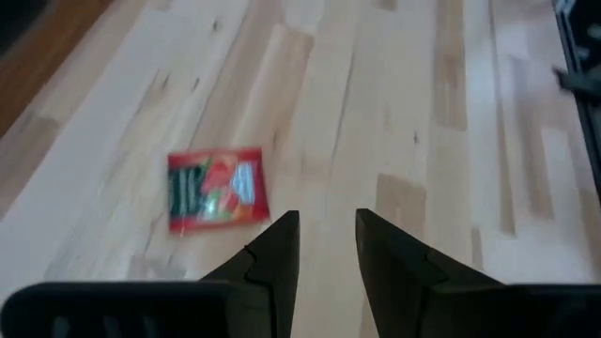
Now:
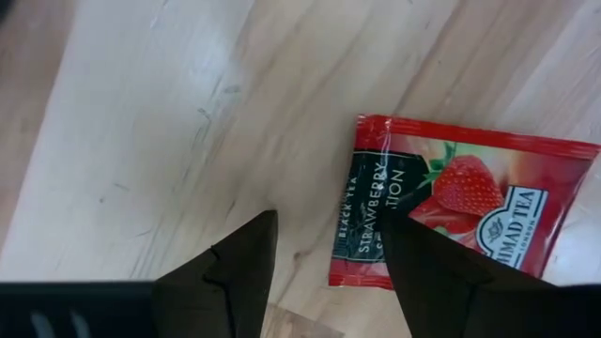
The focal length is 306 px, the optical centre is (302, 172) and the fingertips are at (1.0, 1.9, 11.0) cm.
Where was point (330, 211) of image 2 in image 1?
[167, 197]
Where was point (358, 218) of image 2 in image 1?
[179, 195]
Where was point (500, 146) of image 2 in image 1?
[229, 152]
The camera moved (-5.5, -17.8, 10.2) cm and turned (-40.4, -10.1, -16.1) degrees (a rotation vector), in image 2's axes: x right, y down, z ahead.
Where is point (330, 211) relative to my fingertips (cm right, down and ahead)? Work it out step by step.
In image 1: (167, 197)
Lens distortion: small
Corrected for the turn = (167, 197) rotated by (40.4, 10.1, 16.1) degrees = (235, -82)
Shift in y = -82 - 211 = -293 px
Pixels from centre = -82 - 172 = -254 px
Depth = (focal length * move down - pixels from centre * move ahead) / shift = (306 * (-17.8) - (-254) * 10.2) / (-293) = (-5446.8 - (-2590.8)) / (-293) = -2856 / (-293) = 9.7 cm
Right of the camera = (x - centre x) * depth / focal length = (330 - 302) * 9.7 / 306 = 0.9 cm
Down from the camera = (y - centre y) * depth / focal length = (211 - 172) * 9.7 / 306 = 1.2 cm
From the fingertips = (right, down, depth) - fingertips = (0.9, 1.2, 9.7) - (1.0, 1.9, 11.0) = (-0.1, -0.7, -1.3) cm
If I closed now, would that point be between the fingertips? maybe
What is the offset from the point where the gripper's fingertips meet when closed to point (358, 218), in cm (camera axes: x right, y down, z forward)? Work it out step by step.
In image 1: (179, 195)
Lens distortion: small
Corrected for the turn = (179, 195) rotated by (40.4, 10.1, 16.1) degrees = (249, -82)
Shift in y = -82 - 218 = -300 px
Pixels from centre = -82 - 172 = -254 px
Depth = (focal length * move down - pixels from centre * move ahead) / shift = (306 * (-17.8) - (-254) * 10.2) / (-300) = (-5446.8 - (-2590.8)) / (-300) = -2856 / (-300) = 9.5 cm
Right of the camera = (x - centre x) * depth / focal length = (358 - 302) * 9.5 / 306 = 1.7 cm
Down from the camera = (y - centre y) * depth / focal length = (218 - 172) * 9.5 / 306 = 1.4 cm
From the fingertips = (right, down, depth) - fingertips = (1.7, 1.4, 9.5) - (1.0, 1.9, 11.0) = (0.7, -0.5, -1.5) cm
If I closed now, would that point be between the fingertips? yes
